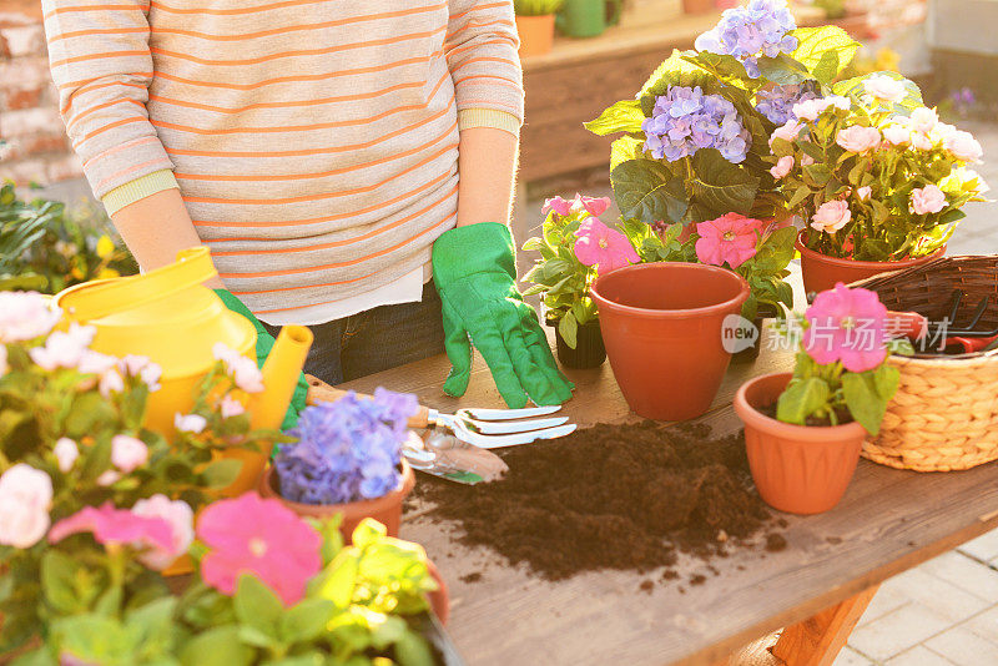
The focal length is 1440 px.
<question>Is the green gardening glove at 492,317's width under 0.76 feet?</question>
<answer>Yes.</answer>
